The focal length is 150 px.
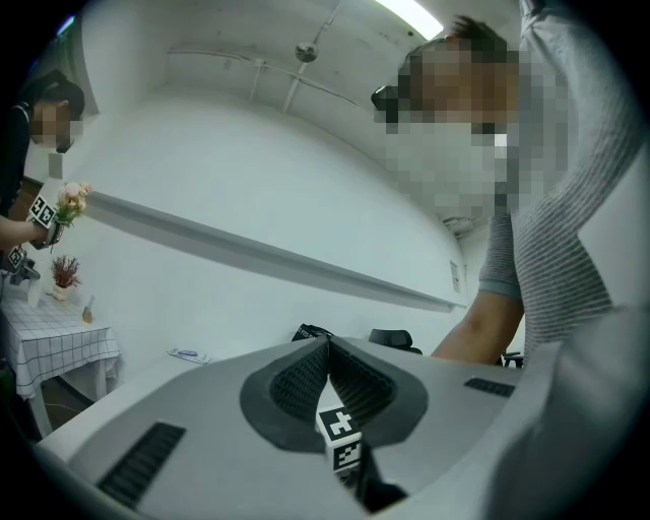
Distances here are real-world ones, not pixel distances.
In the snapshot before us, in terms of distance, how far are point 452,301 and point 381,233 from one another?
170.5 cm

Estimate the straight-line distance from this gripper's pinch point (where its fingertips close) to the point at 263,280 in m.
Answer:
0.92

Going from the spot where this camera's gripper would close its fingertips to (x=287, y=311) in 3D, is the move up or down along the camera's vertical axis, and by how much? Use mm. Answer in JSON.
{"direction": "down", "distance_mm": 283}

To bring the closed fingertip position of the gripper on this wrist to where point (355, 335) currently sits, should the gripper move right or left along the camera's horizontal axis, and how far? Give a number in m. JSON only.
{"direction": "right", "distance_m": 0.235}

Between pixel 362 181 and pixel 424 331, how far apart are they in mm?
1852

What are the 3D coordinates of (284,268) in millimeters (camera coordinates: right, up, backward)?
(-272, -62, -1015)

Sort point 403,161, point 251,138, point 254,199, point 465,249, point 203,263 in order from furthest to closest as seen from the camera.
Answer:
point 465,249 → point 403,161 → point 251,138 → point 254,199 → point 203,263

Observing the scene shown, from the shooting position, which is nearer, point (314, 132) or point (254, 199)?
point (254, 199)

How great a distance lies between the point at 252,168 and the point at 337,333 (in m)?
1.36

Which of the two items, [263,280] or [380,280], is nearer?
[263,280]

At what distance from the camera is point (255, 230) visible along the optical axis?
0.86 metres

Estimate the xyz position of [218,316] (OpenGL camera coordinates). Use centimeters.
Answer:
(-61.8, -33.2, -75.9)

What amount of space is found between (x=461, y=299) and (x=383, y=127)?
286.1 centimetres

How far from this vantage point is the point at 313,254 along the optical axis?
1001 millimetres

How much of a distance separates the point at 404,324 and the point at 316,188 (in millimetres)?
1541

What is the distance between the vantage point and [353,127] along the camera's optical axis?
1.41 metres

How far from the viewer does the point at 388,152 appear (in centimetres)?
160.9

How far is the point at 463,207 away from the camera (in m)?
2.01

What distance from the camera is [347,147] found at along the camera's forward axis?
157.6cm

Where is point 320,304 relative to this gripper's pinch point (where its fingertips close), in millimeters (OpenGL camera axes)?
(-41, -265, -952)

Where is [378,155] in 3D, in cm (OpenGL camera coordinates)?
(67.8, 132.3, -168.1)

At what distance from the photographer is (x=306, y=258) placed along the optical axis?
3.288ft

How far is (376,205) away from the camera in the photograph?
148.2 cm

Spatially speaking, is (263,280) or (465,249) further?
(465,249)

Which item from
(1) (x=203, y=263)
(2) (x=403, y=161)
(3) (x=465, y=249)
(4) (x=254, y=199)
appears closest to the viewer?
(1) (x=203, y=263)

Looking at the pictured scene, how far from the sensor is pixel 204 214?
0.74m

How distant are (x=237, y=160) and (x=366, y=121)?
1.41 meters
